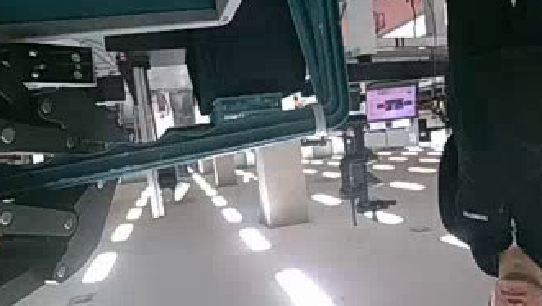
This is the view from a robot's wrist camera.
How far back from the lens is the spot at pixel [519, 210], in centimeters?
104.9 cm
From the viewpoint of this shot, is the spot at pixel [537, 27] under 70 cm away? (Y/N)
N
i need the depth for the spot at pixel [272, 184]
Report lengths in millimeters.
6173 mm
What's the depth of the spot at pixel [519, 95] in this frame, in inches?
40.0 in
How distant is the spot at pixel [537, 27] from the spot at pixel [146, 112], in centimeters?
238.1 cm
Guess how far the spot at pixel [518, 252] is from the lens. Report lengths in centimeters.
109.6 cm
